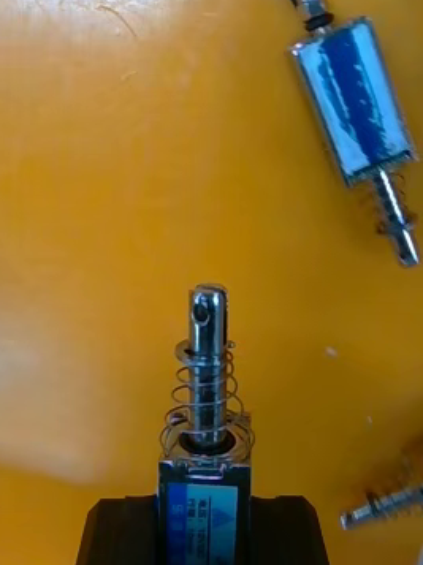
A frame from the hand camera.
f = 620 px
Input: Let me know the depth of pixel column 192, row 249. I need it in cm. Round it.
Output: 15
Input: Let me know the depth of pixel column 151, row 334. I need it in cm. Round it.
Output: 15
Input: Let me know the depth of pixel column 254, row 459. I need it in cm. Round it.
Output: 17
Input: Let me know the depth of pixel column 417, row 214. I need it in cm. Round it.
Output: 13
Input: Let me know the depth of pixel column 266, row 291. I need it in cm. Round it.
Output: 15
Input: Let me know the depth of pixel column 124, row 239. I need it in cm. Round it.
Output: 15
